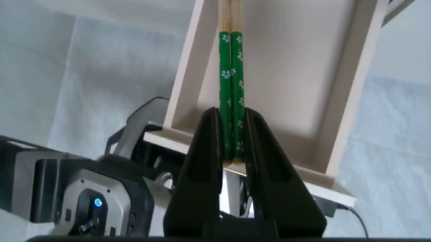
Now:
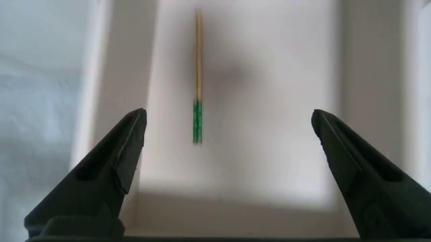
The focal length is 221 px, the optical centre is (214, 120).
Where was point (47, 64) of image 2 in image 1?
[140, 17]
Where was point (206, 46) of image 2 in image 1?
[255, 21]
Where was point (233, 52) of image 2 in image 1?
[272, 27]
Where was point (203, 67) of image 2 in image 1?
[250, 35]
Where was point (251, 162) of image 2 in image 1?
[270, 102]
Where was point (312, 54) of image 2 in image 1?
[326, 36]
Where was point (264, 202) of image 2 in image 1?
[273, 127]
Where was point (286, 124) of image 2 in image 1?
[298, 81]
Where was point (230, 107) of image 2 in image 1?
[263, 65]
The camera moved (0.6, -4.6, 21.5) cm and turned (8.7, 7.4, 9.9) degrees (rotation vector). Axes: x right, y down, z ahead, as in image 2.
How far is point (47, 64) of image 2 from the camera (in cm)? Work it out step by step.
Match in image 1: (140, 17)
Lens distortion: small
With the camera's turn undone = (140, 17) rotated by (-8.7, -7.4, -9.9) degrees = (98, 67)
Shift in x = 98 - 47 = 51 px
Pixels from centre = 98 - 214 = -116 px
Depth = (focal length * move right - pixels from centre * move ahead) / shift = (221 * 0.6 - (-116) * 21.5) / 51 = (132.6 - (-2494)) / 51 = 2626.6 / 51 = 51.5 cm
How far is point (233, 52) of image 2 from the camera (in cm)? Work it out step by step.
Match in image 1: (272, 27)
Lens distortion: small
With the camera's turn undone = (272, 27) rotated by (-8.7, -7.4, -9.9) degrees = (228, 60)
Shift in y = 60 - 52 = 8 px, too small to triangulate
Estimated depth ≈ 36.4 cm
